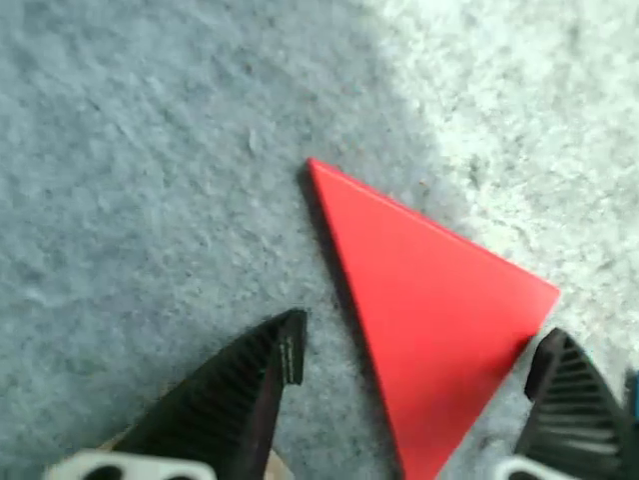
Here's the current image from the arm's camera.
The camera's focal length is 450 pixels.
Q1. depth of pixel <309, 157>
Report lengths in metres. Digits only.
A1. 0.107

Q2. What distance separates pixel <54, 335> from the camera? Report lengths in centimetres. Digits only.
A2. 11.3

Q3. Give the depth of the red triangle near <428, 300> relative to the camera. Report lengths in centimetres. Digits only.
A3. 10.9

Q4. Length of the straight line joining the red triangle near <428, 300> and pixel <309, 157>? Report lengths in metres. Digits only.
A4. 0.045

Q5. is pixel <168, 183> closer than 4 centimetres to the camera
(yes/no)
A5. no

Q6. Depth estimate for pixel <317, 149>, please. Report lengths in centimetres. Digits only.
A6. 10.8

